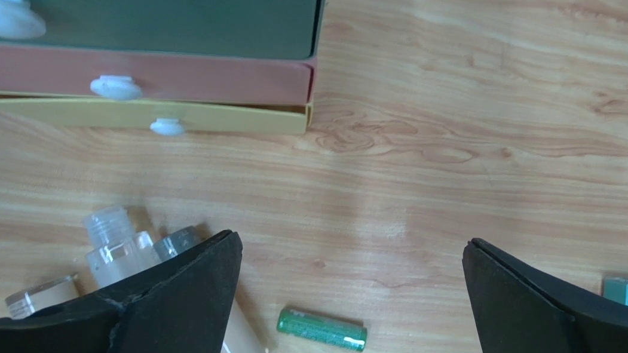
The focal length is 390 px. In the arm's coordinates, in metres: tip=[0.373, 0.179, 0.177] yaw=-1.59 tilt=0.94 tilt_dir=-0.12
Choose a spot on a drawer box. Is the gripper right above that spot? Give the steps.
Drawer box: at (65, 111)
Going straight down, the gripper lands at: (328, 231)
Error right in the image ≈ -0.167 m
Error up in the image ≈ 0.078 m
Image right, in the arm's axes = (cos(yaw), sin(yaw)) = (cos(-1.59), sin(-1.59)) = (-0.019, -1.000)
Image up, in the arm's axes = (-sin(yaw), cos(yaw)) = (1.000, -0.019)
Move = error right × image right + error up × image up = -0.167 × (-0.019, -1.000) + 0.078 × (1.000, -0.019) = (0.081, 0.166) m
Target = tip + move = (0.373, 0.179) + (0.081, 0.166) = (0.454, 0.345) m
Length of the move = √(0.081² + 0.166²) = 0.185 m
Lined up (within 0.02 m)? 0.185 ≥ 0.02, so no
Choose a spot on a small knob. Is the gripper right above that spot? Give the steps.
Small knob: at (116, 88)
Going straight down, the gripper lands at: (328, 231)
Error right in the image ≈ -0.104 m
Error up in the image ≈ 0.071 m
Image right, in the arm's axes = (cos(yaw), sin(yaw)) = (cos(-1.59), sin(-1.59)) = (-0.019, -1.000)
Image up, in the arm's axes = (-sin(yaw), cos(yaw)) = (1.000, -0.019)
Move = error right × image right + error up × image up = -0.104 × (-0.019, -1.000) + 0.071 × (1.000, -0.019) = (0.073, 0.103) m
Target = tip + move = (0.373, 0.179) + (0.073, 0.103) = (0.446, 0.282) m
Length of the move = √(0.073² + 0.103²) = 0.126 m
Lined up (within 0.02 m)? 0.126 ≥ 0.02, so no
